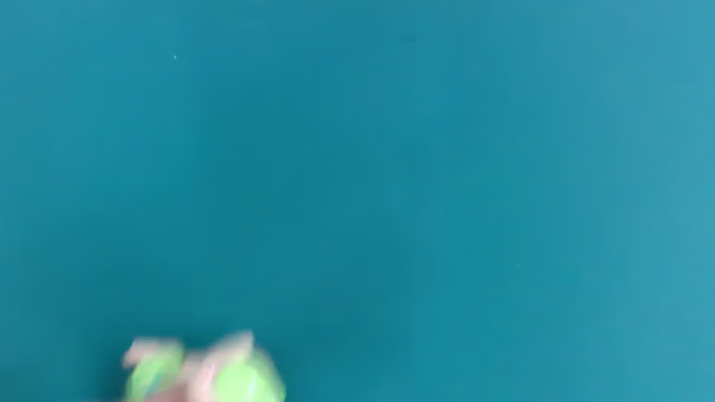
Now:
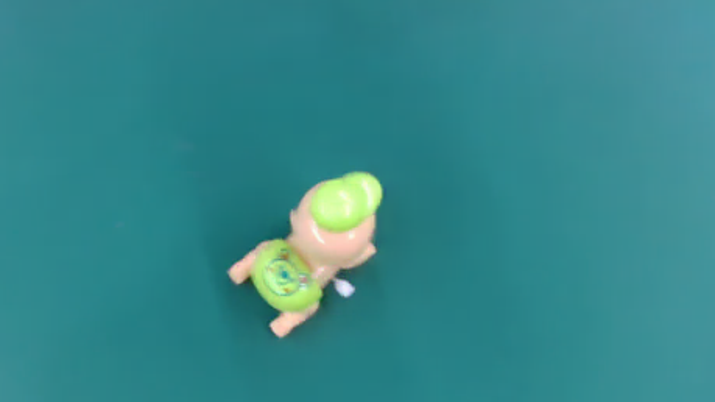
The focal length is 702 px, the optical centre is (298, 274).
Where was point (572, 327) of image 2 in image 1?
[575, 273]
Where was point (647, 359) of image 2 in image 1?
[634, 320]
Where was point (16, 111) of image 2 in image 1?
out of view
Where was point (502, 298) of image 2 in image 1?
[520, 229]
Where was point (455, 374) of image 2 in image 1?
[456, 288]
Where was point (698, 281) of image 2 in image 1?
[702, 261]
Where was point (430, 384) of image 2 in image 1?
[431, 290]
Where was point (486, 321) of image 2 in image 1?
[499, 247]
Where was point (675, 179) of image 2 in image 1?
[710, 162]
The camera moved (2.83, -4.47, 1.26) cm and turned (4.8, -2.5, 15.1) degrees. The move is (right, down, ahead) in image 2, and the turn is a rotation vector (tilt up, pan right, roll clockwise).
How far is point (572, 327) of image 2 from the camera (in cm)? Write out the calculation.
Match in image 1: (575, 273)
Lens distortion: small
Corrected for the turn = (575, 273) rotated by (-4.8, 2.5, -15.1) degrees = (608, 254)
Shift in y = 254 - 327 = -73 px
Pixels from centre = 254 - 274 = -20 px
Depth = (focal length * move down - pixels from centre * move ahead) / shift = (702 * (-4.47) - (-20) * 1.26) / (-73) = (-3137.94 - (-25.2)) / (-73) = -3112.74 / (-73) = 42.6 cm
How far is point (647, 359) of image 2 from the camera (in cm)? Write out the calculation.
Match in image 1: (634, 320)
Lens distortion: small
Corrected for the turn = (634, 320) rotated by (-4.8, 2.5, -15.1) degrees = (682, 285)
Shift in y = 285 - 359 = -74 px
Pixels from centre = 285 - 274 = 11 px
Depth = (focal length * move down - pixels from centre * move ahead) / shift = (702 * (-4.47) - 11 * 1.26) / (-74) = (-3137.94 - 13.86) / (-74) = -3151.8 / (-74) = 42.6 cm
